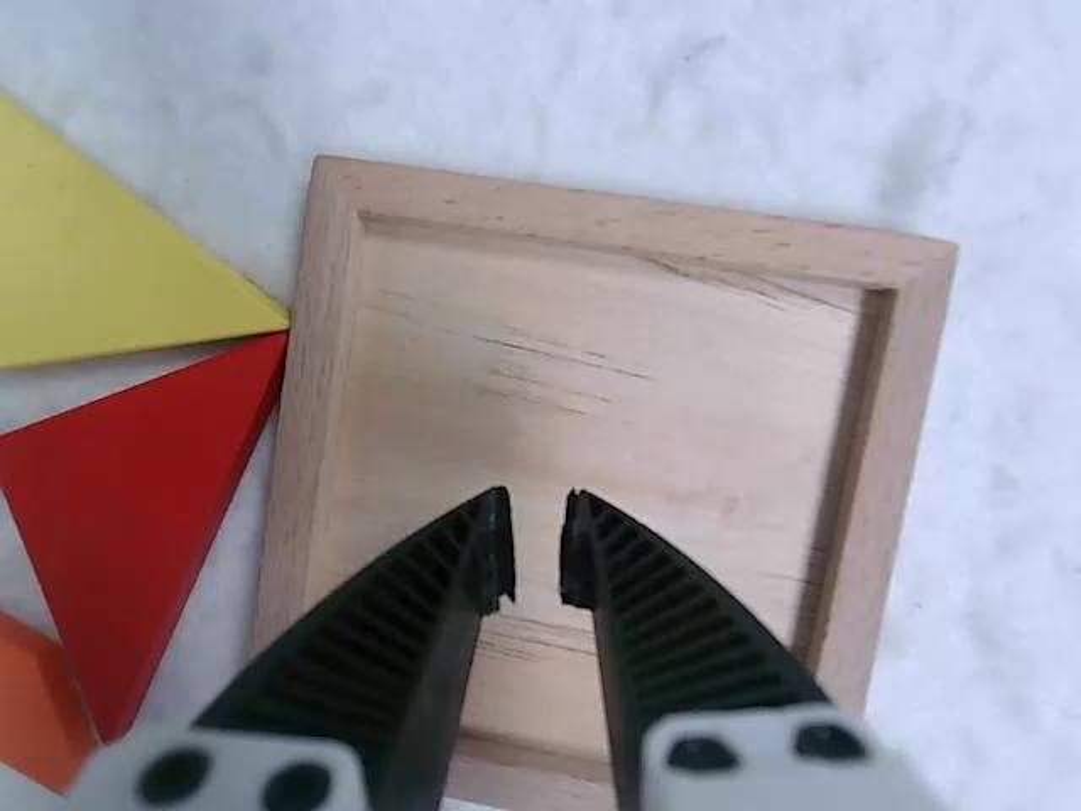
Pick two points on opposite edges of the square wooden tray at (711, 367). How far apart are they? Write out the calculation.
True span ≈ 12.4 cm
Edges: (276, 462), (894, 545)
Apparent span = √((894 − 276)² + (545 − 462)²) = 624 px
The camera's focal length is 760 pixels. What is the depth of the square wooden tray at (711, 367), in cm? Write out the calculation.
Depth = focal length × true span / apparent span = 760 × 12.4 / 624 = 15.1 cm
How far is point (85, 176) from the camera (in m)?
0.154
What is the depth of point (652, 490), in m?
0.155
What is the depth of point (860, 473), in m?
0.148
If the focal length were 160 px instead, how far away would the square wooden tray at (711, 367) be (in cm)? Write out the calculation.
Depth = focal length × true span / apparent span = 160 × 12.4 / 624 = 3.2 cm
